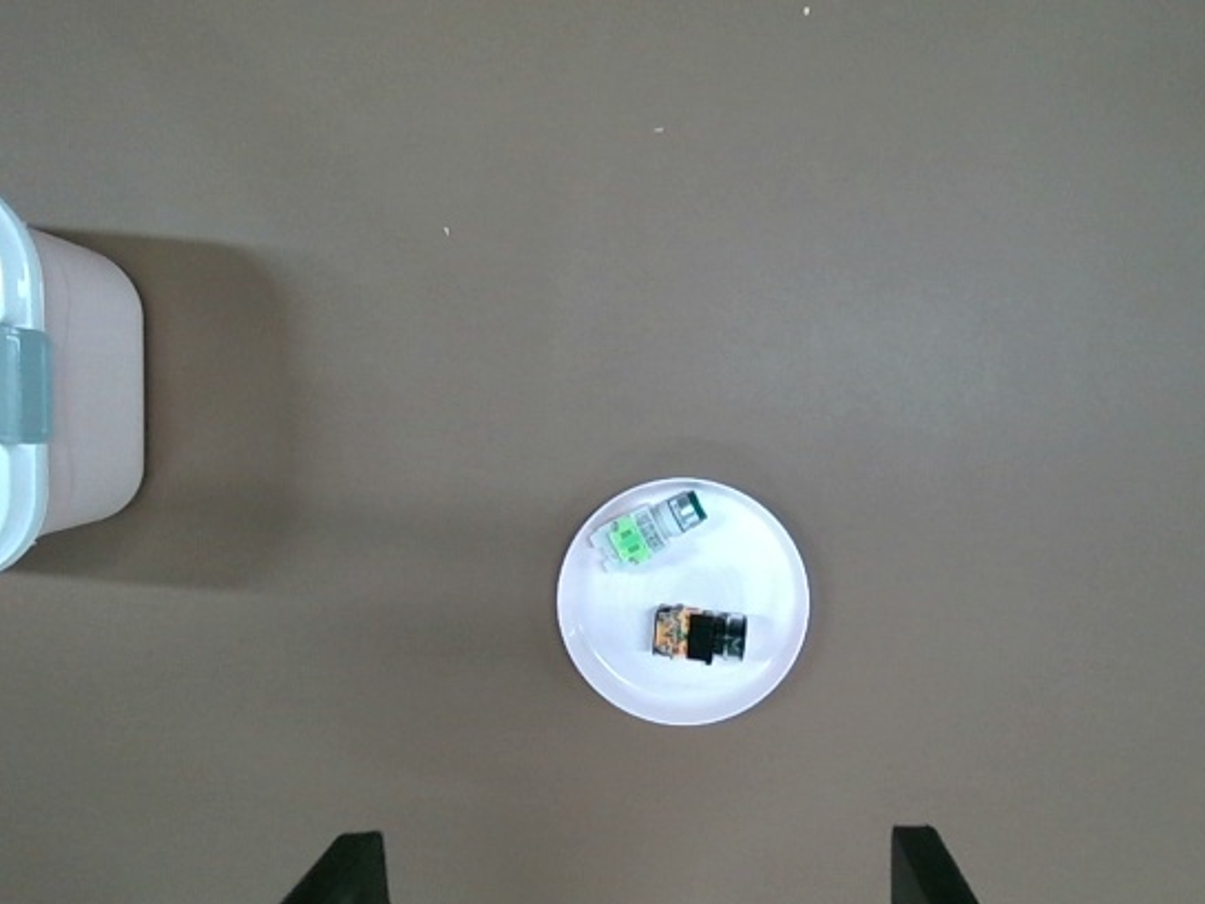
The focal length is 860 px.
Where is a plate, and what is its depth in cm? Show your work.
Position in the image: (755, 655)
Opposite edges: (556, 602), (812, 602)
Span in the image = 812 - 556 = 256 px
Actual span ~ 18.9 cm
Depth = focal length * actual span / span in the image = 860 * 18.9 / 256 = 63.5 cm
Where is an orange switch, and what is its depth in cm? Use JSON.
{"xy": [695, 635], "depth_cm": 61.7}
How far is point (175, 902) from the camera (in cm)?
69.4
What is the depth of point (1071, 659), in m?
0.639
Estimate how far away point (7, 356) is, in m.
0.482
